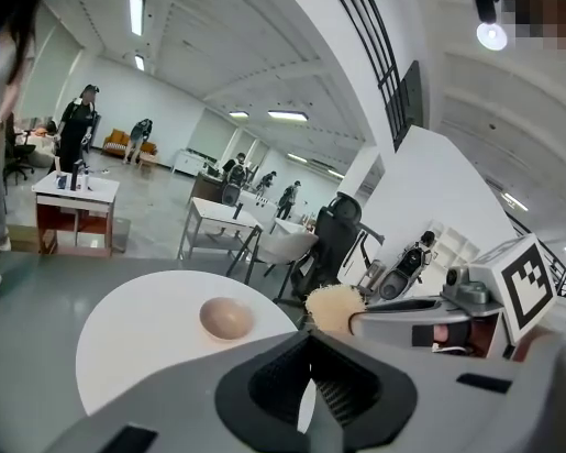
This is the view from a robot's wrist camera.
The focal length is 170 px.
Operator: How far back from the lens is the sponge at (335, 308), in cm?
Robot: around 14.0cm
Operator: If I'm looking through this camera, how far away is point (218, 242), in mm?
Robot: around 1799mm
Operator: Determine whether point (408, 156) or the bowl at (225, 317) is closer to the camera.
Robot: the bowl at (225, 317)
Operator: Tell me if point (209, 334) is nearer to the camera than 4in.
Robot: no
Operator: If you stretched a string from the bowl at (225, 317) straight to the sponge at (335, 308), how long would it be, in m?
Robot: around 0.311m
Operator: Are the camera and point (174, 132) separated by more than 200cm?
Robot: yes
